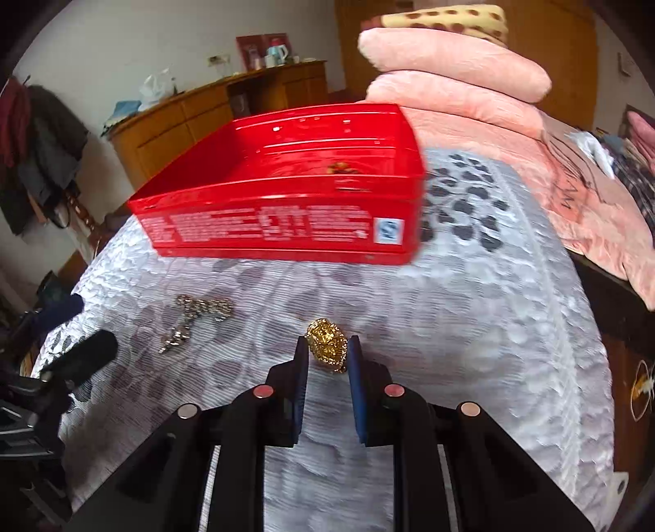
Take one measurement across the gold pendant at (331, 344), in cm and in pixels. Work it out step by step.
Real size ≈ 1.9 cm
Endpoints: (314, 356), (344, 336)
Size in pixels = √((344 − 314)² + (356 − 336)²) = 36 px
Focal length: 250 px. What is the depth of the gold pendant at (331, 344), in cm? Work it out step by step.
Distance from the camera = focal length × real size ÷ size in pixels = 250 × 1.9 ÷ 36 = 13.2 cm
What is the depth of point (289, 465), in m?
0.095
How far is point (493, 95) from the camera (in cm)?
49.4
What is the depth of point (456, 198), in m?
0.215
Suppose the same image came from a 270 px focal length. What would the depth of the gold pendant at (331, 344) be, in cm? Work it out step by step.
Distance from the camera = focal length × real size ÷ size in pixels = 270 × 1.9 ÷ 36 = 14.2 cm
